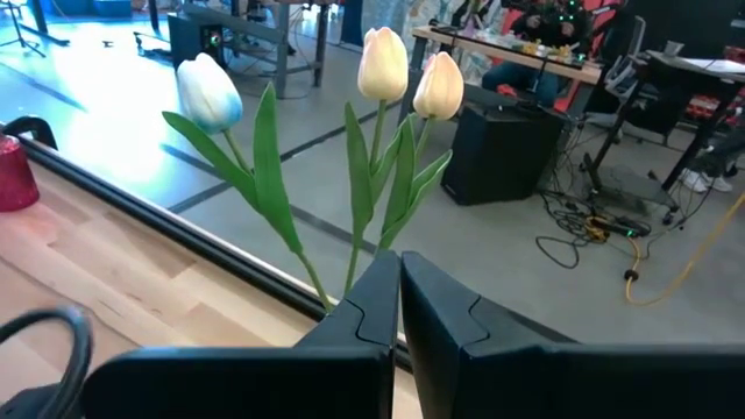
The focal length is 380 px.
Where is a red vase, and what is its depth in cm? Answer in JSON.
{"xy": [19, 191], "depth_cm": 50.3}
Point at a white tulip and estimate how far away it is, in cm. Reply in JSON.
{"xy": [211, 99], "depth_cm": 21.6}
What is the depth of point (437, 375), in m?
0.073
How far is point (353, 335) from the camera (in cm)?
6.1
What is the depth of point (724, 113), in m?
2.311
